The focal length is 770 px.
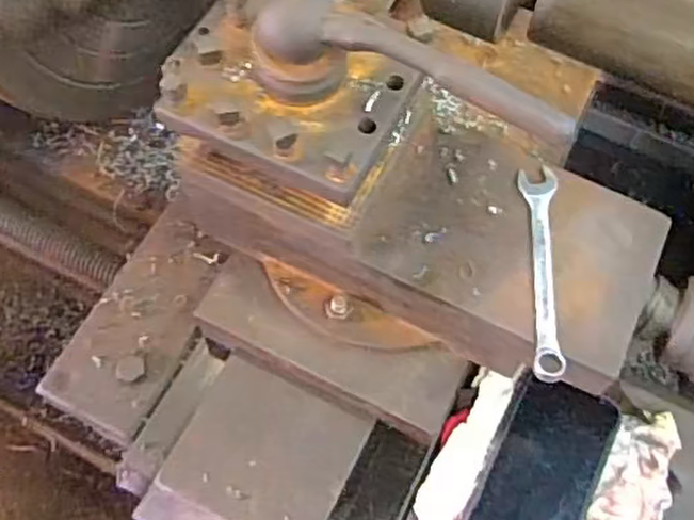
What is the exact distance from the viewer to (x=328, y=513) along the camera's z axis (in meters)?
0.58

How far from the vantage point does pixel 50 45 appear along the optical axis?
2.020 ft

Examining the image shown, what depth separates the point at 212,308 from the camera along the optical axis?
2.022 feet

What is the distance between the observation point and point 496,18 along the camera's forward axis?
0.55m

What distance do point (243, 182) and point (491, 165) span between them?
180 mm

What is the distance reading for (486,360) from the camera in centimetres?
58.7

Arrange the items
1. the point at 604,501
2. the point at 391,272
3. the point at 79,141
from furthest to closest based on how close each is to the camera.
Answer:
the point at 79,141
the point at 604,501
the point at 391,272

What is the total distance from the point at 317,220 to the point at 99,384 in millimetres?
256

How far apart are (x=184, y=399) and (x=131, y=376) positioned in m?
0.05

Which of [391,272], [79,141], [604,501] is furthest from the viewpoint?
[79,141]

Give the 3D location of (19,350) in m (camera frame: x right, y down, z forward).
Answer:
(-0.468, 0.128, 1.145)

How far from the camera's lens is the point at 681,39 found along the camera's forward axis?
0.52m

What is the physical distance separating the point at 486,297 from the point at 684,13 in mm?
241

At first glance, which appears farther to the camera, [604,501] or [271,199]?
[604,501]

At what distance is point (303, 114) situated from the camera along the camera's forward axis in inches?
19.22

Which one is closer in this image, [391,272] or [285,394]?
[391,272]

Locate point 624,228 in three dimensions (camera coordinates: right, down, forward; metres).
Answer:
(0.195, -0.022, 0.531)

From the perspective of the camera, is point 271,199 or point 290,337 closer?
point 271,199

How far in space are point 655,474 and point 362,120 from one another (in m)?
0.36

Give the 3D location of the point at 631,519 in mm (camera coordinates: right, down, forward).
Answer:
(218, 198, 590)

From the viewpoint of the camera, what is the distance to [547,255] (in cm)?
52.8

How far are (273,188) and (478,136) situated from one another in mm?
159

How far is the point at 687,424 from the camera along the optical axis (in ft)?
2.05
